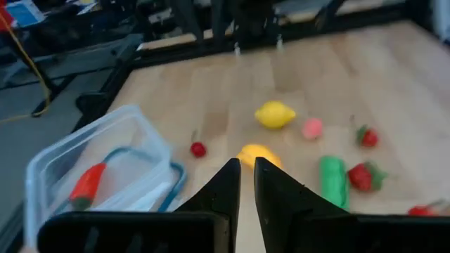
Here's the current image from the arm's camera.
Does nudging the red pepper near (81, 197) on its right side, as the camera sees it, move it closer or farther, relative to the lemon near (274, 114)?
farther
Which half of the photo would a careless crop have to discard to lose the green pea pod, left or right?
right
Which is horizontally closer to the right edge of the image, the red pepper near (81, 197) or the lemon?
the lemon
